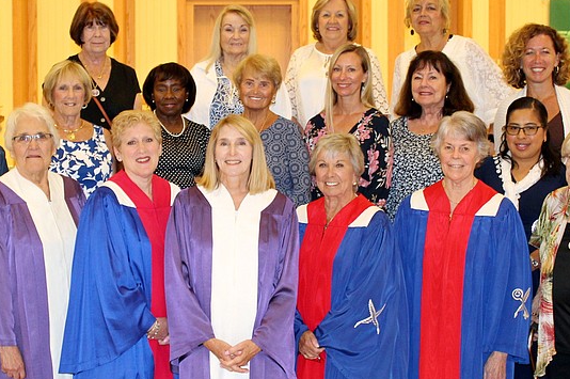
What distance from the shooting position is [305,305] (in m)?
3.71

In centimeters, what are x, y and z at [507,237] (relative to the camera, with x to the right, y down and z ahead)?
(86, 19, 366)

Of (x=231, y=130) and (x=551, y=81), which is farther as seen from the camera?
(x=551, y=81)

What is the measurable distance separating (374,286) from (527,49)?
177cm

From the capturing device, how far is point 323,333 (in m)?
3.59

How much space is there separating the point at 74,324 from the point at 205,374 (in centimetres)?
53

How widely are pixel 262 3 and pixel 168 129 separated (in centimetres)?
731

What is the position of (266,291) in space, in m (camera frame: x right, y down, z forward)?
(-0.07, 0.38, 3.52)

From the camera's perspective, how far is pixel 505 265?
12.0ft

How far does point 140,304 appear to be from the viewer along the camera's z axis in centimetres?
354

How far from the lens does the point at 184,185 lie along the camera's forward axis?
4.33 meters

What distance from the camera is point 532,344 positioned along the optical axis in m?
3.80

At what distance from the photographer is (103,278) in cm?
351

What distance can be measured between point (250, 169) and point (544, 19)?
8531mm

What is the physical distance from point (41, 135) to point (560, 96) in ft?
8.28

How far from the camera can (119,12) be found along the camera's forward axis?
11.0 m

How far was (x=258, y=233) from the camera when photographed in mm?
3524

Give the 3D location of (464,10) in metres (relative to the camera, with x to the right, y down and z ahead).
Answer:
(2.05, -2.04, 10.94)

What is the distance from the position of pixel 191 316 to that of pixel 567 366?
1450mm

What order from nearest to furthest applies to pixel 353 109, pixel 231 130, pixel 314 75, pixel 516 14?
pixel 231 130 → pixel 353 109 → pixel 314 75 → pixel 516 14

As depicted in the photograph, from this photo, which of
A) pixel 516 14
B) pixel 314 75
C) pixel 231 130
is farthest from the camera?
pixel 516 14

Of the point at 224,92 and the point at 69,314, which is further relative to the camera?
the point at 224,92
